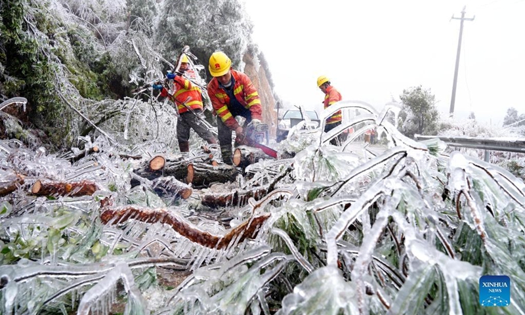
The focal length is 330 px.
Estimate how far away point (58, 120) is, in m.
4.113
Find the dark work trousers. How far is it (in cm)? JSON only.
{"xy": [228, 131], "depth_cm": 406.7}
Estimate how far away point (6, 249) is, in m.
1.400
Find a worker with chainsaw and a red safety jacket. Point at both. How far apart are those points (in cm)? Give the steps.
Worker with chainsaw: pixel (231, 102), depth ≈ 403.8 cm
Red safety jacket: pixel (241, 96), depth ≈ 394.8 cm
Difference in the image plane ≈ 13.5 cm
Depth difference = 403.8 - 394.8 = 9.0 cm
Distance = √(difference in the image plane² + depth difference²) = √(13.5² + 9.0²) = 16.2 cm
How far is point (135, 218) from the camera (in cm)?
158.5
